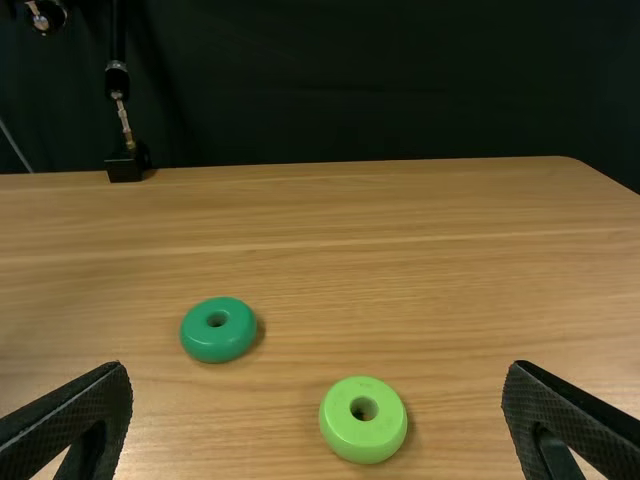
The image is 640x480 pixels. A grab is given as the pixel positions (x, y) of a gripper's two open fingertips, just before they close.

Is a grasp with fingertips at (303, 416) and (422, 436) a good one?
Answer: Yes

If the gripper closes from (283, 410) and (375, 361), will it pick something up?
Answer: No

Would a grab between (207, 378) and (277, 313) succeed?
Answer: No

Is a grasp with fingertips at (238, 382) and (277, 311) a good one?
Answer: No

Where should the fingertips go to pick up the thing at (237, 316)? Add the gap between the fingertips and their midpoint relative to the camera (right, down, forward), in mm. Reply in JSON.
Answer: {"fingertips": [[167, 348], [269, 323]], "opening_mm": 80, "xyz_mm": [-74, 74, 306]}

